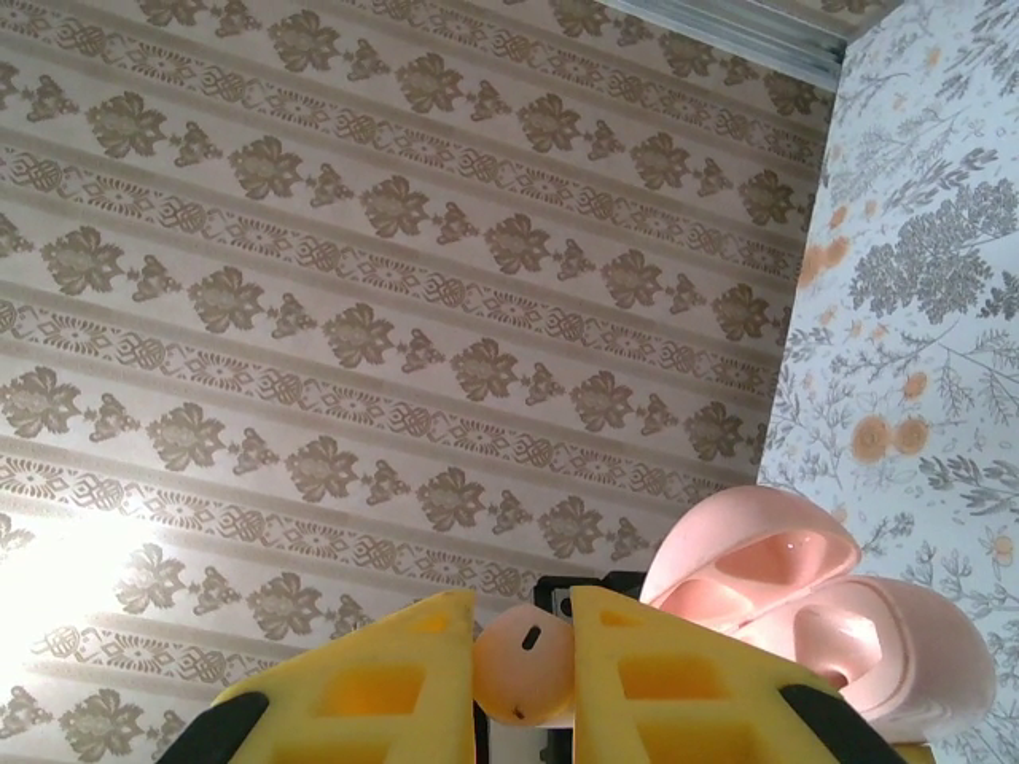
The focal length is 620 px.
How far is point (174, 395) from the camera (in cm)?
61.0
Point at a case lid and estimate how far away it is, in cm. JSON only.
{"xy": [755, 548], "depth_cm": 10.1}
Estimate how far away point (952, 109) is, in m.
0.497
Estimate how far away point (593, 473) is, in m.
0.683
